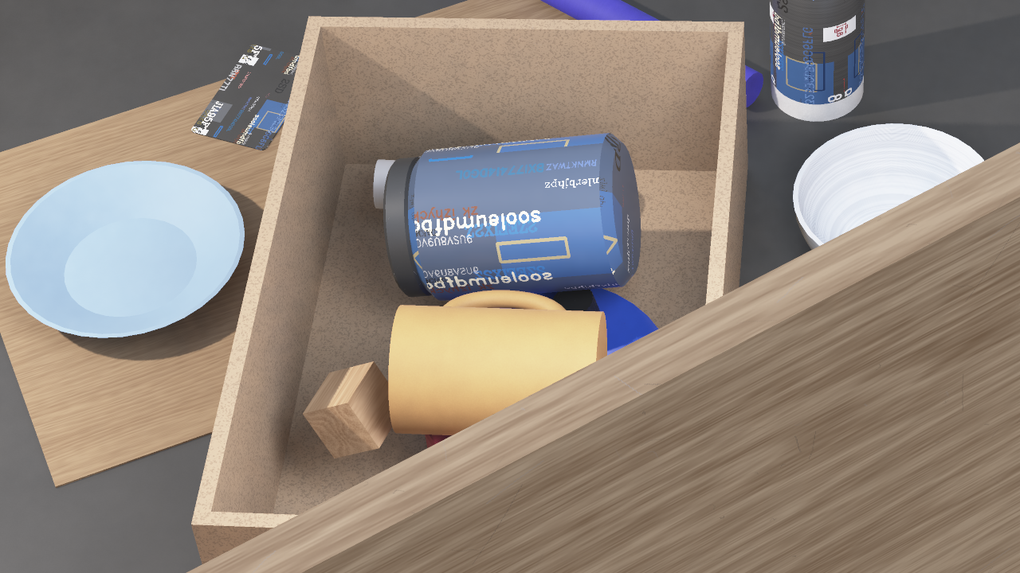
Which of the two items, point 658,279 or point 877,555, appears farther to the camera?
point 658,279

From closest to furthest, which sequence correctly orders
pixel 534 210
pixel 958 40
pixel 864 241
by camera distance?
pixel 864 241, pixel 534 210, pixel 958 40

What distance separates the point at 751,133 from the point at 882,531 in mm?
745

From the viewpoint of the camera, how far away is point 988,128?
1.708m

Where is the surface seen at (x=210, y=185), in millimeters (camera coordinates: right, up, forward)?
(-185, 63, 1700)

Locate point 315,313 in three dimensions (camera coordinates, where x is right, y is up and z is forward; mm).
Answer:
(-116, -16, 1646)

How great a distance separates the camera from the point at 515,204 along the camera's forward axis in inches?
60.65

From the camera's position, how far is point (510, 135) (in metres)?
1.694

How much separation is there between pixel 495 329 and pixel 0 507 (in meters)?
0.319

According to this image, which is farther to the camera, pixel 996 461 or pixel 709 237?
pixel 709 237

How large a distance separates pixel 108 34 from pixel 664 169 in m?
0.398

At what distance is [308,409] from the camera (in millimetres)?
1502

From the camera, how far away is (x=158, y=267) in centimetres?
168.1

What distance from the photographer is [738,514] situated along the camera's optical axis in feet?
3.089

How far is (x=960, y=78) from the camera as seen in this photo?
1.740 meters

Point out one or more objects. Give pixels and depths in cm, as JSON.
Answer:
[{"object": "card", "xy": [251, 99], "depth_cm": 177.8}, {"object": "mug", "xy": [483, 356], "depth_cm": 145.8}]

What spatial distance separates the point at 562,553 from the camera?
35.41 inches

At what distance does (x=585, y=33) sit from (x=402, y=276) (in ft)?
0.608
